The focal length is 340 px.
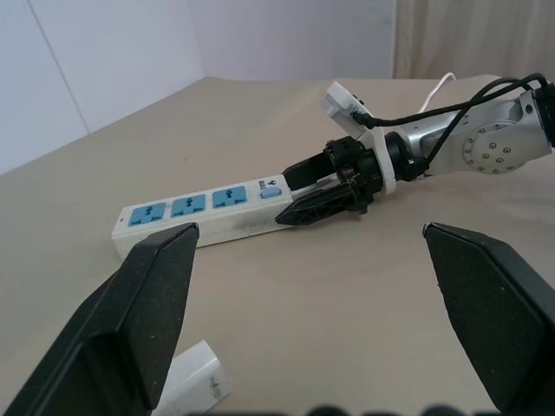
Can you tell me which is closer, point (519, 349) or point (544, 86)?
point (519, 349)

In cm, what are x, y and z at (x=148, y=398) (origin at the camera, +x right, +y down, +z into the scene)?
(-2.6, 3.8, 6.7)

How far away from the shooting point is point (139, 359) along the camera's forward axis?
0.063 meters

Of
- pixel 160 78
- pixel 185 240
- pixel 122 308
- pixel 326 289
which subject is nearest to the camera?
pixel 122 308

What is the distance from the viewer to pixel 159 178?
46.7cm

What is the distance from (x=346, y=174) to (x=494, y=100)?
14.4 cm

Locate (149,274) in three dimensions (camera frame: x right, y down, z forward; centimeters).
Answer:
(-2.6, 1.3, 6.9)

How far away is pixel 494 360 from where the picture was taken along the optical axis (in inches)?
2.77

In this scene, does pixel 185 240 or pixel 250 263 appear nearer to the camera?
pixel 185 240

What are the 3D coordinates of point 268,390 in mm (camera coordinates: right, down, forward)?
(-6, 112, 209)

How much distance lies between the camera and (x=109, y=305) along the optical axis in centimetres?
6.1

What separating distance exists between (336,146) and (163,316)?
0.286 m

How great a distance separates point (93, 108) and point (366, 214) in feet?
1.885

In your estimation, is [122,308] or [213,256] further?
[213,256]

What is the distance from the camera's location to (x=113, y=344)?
5.8 centimetres

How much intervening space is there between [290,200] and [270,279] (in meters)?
0.082

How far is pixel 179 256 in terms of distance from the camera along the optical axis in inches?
3.43

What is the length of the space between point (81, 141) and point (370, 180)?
57.1cm

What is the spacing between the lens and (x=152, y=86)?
0.755 m

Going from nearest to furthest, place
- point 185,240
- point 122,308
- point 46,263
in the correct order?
point 122,308 → point 185,240 → point 46,263

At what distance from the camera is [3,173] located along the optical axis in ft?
1.777

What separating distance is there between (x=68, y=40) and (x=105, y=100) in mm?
118

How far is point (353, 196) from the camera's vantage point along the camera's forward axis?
1.039 feet
